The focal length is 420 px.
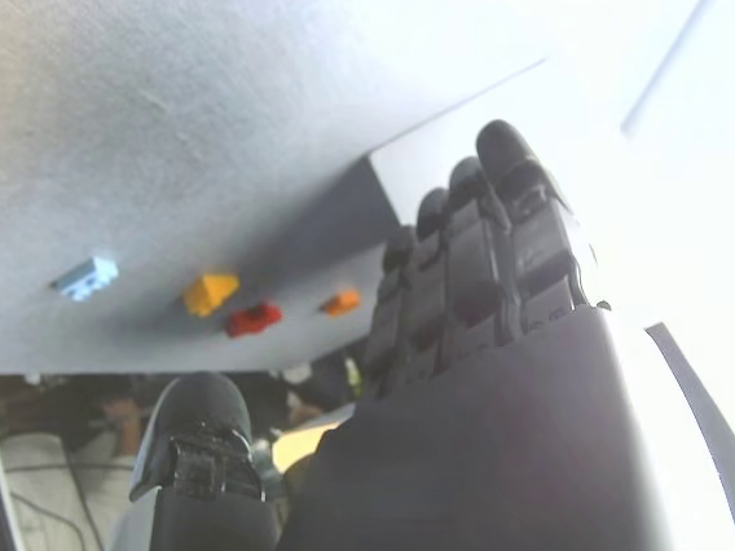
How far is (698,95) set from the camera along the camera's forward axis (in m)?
0.33

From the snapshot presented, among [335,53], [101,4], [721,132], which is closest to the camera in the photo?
[101,4]

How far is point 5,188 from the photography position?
0.650 feet

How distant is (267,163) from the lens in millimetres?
257

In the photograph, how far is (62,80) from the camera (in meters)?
0.17

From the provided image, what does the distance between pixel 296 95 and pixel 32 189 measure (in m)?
0.13

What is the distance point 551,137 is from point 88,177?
0.25 meters

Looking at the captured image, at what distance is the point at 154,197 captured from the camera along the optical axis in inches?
9.61

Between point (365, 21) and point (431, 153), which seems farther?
point (431, 153)

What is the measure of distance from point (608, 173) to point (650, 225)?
0.04m

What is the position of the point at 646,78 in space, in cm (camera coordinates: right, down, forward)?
(23.3, -16.6, 34.9)

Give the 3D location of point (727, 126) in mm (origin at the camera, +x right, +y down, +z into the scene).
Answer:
(282, -118, 318)

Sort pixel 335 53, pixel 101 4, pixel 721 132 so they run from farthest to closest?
pixel 721 132, pixel 335 53, pixel 101 4

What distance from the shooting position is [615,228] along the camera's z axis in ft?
0.77

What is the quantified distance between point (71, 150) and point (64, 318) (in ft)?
0.60

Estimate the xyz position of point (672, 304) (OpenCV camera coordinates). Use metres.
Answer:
(0.164, 0.015, 0.218)

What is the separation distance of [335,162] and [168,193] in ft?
0.33

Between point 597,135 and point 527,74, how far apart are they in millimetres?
59

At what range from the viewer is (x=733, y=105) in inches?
12.04

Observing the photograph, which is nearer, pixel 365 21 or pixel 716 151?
pixel 365 21

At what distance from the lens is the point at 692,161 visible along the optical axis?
14.43 inches

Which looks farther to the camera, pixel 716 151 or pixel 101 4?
pixel 716 151

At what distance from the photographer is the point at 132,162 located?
216 millimetres
